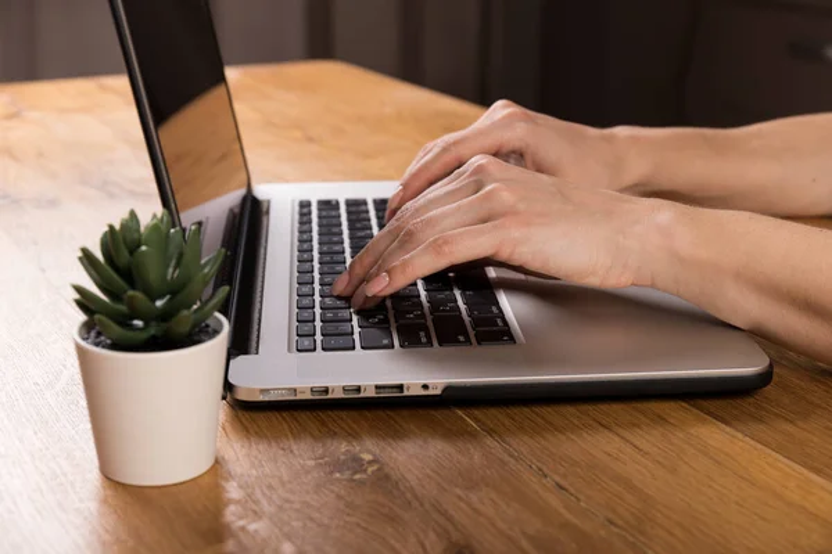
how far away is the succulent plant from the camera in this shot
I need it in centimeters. 69.1 cm
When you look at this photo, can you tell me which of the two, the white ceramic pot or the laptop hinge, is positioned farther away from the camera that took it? the laptop hinge
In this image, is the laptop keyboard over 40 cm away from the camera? yes
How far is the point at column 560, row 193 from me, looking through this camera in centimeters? 86.7 cm
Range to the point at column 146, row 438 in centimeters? 70.8 cm
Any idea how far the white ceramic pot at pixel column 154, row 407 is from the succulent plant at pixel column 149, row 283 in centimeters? 5.3 cm
